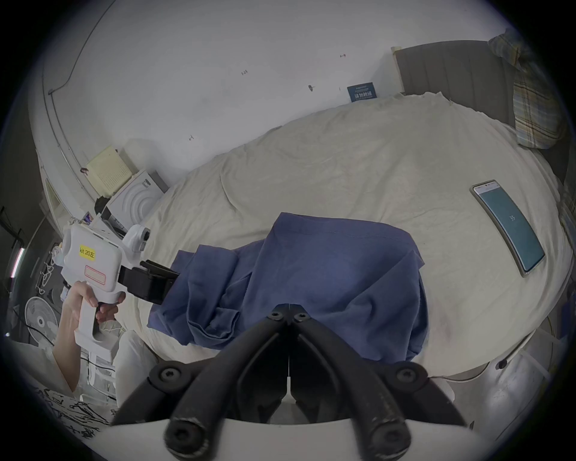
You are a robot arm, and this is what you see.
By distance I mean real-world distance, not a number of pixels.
dist the spot at pixel (289, 93) to the spot at pixel (328, 335) ... 120.6 cm
sensor-to-spot at pixel (413, 304) distance ... 10.1 cm
the spot at pixel (289, 93) distance from viewpoint ... 85.1 cm
viewer distance to the spot at pixel (337, 131) ... 46.5 cm
the spot at pixel (413, 304) to the spot at pixel (268, 93) straight line ... 122.5 cm
measured depth of the spot at pixel (328, 335) ... 6.7 cm
